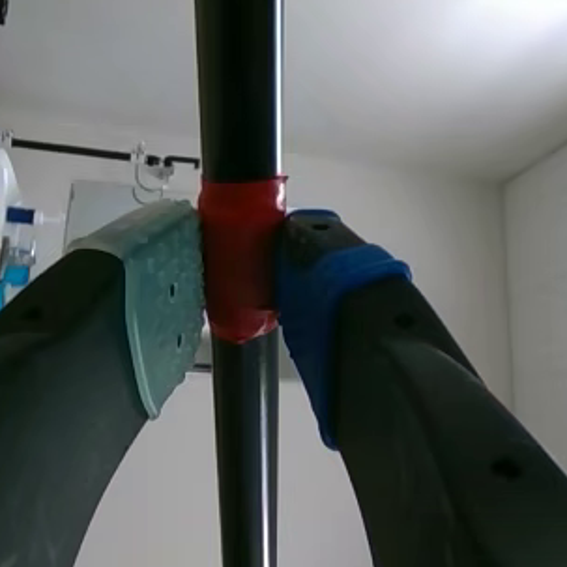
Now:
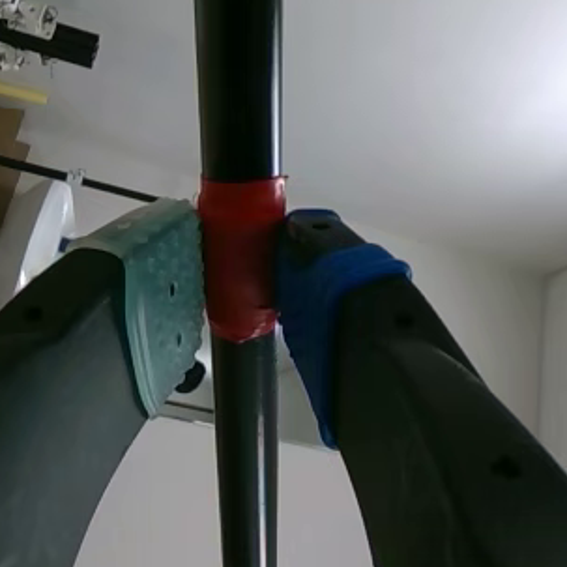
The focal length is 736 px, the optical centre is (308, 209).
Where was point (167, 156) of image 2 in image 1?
[104, 109]
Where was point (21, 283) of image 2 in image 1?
out of view
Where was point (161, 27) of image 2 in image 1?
out of view
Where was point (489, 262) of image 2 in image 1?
[444, 177]
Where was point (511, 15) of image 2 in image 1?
out of view
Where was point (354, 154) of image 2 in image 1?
[293, 82]
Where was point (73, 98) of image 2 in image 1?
out of view
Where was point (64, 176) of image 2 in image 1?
out of view
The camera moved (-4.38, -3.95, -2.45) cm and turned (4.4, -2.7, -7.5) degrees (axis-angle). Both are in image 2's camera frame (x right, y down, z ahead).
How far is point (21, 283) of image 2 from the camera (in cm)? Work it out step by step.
Same point in image 1: out of view, so can't triangulate
Estimated depth ≈ 200.7 cm
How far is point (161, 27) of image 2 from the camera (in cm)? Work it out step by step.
Same point in image 1: out of view, so can't triangulate
Estimated depth ≈ 181.3 cm
